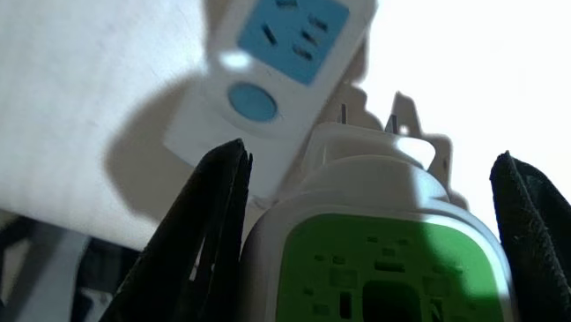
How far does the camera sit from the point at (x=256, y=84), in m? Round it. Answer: 0.26 meters.
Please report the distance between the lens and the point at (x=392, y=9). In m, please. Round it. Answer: 0.26 meters.
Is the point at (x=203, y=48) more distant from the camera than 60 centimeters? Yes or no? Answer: No.
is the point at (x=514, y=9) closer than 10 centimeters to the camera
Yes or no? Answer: No.
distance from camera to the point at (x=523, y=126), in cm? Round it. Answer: 26 centimeters.
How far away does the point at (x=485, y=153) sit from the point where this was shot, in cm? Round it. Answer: 27 centimeters.
